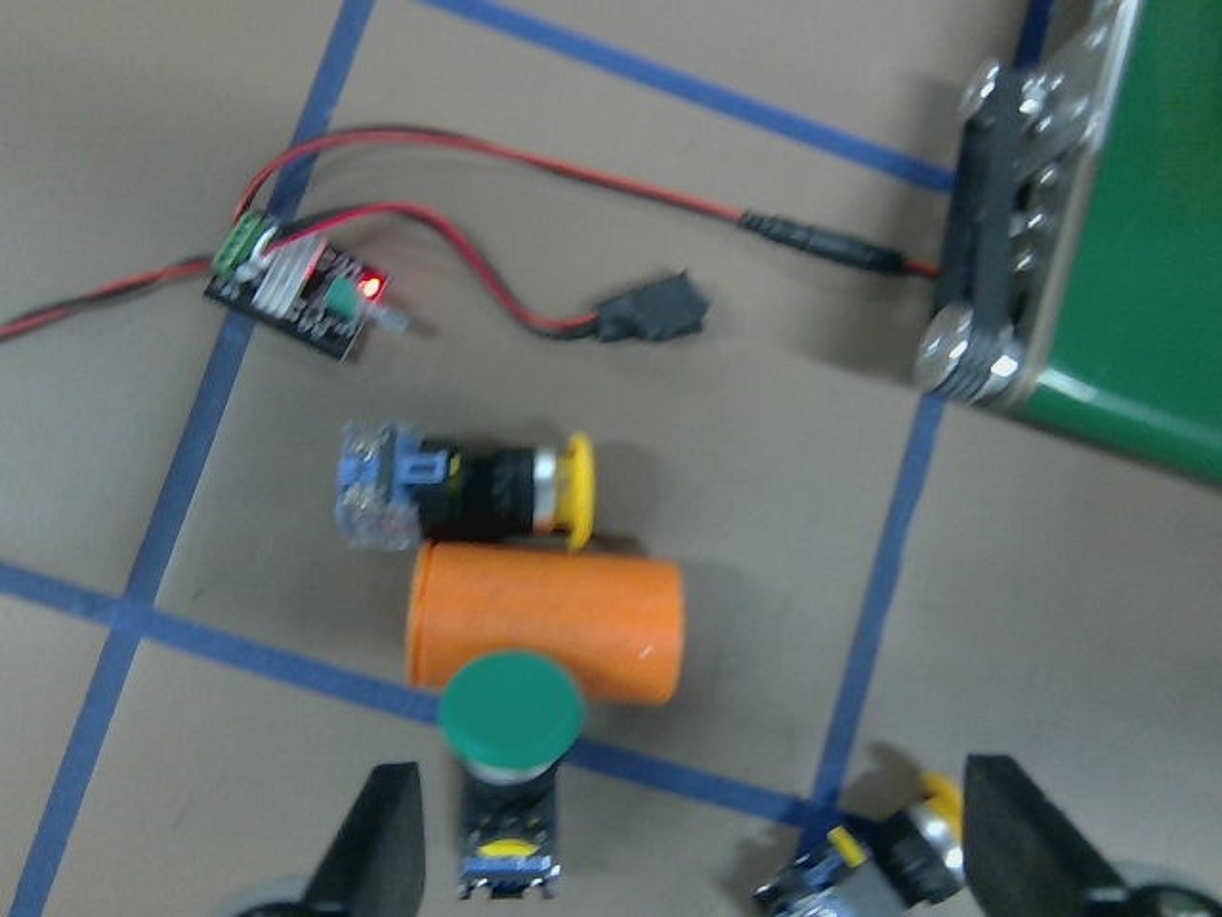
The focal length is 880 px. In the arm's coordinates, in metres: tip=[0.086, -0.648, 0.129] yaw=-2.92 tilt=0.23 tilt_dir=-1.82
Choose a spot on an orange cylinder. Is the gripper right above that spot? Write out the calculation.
Orange cylinder: at (600, 612)
Spot straight below the gripper: (627, 696)
Offset right in the image: about -0.008 m
Offset up in the image: about 0.024 m
Image right, in the arm's axes = (cos(yaw), sin(yaw)) = (cos(-2.92), sin(-2.92)) = (-0.976, -0.220)
Image up, in the arm's axes = (-sin(yaw), cos(yaw)) = (0.220, -0.976)
Move = offset right * image right + offset up * image up = -0.008 * (-0.976, -0.220) + 0.024 * (0.220, -0.976) = (0.013, -0.022) m
Goal = tip + move = (0.086, -0.648) + (0.013, -0.022) = (0.099, -0.670) m
Length of the move = sqrt(0.013^2 + (-0.022)^2) = 0.026 m
Lined up (within 0.02 m)? 0.026 >= 0.02, so no
